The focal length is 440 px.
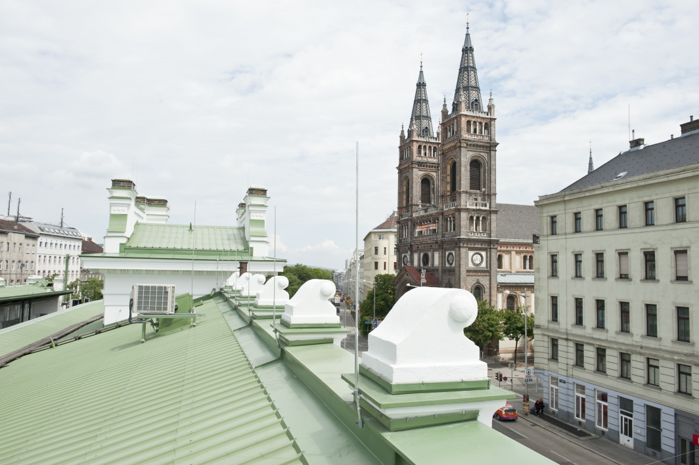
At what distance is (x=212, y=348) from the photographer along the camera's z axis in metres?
8.94

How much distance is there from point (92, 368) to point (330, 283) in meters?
6.36

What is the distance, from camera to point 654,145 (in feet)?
93.0

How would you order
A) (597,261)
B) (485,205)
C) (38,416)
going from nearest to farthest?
(38,416)
(597,261)
(485,205)

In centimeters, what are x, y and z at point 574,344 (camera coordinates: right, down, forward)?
(1328, 661, 2622)

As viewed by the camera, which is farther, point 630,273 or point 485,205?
point 485,205

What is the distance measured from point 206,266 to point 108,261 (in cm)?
423

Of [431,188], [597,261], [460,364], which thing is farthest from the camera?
[431,188]

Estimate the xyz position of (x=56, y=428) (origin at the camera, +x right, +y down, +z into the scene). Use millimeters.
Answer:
(-4197, 2806, 6355)

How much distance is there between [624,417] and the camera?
75.0 ft

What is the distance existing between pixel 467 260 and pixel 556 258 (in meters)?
28.5

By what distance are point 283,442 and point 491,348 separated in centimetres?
4999

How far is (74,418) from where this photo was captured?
6.62 metres

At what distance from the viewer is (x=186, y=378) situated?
23.0ft

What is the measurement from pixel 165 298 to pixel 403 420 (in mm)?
9255

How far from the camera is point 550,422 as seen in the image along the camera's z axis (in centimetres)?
2712

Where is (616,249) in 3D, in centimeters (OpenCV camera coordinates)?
(1424, 93, 2369)

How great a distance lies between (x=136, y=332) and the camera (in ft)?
45.5

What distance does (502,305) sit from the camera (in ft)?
194

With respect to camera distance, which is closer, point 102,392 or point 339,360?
point 339,360

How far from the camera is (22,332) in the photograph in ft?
59.3

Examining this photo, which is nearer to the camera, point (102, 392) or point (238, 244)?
point (102, 392)

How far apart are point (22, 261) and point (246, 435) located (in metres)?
81.4
